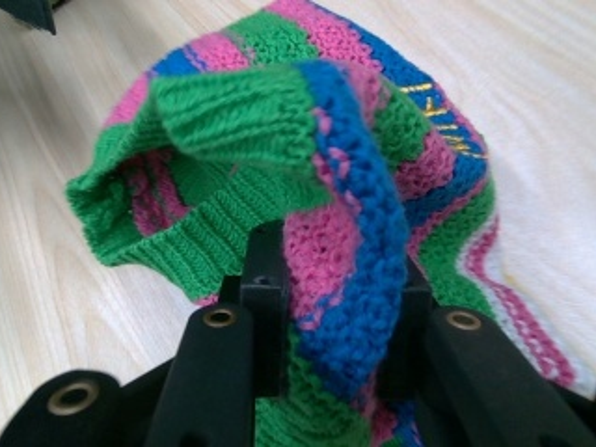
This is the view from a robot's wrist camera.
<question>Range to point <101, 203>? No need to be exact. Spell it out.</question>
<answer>Five inches</answer>
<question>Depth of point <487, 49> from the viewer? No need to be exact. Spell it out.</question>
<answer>Seven inches</answer>
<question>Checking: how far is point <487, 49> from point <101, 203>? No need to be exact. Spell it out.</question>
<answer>Six inches</answer>
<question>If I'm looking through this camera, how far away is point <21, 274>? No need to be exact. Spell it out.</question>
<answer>Eight inches</answer>
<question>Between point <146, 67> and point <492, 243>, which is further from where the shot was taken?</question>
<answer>Point <146, 67></answer>
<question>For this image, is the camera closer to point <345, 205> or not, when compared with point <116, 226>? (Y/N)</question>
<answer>Y</answer>
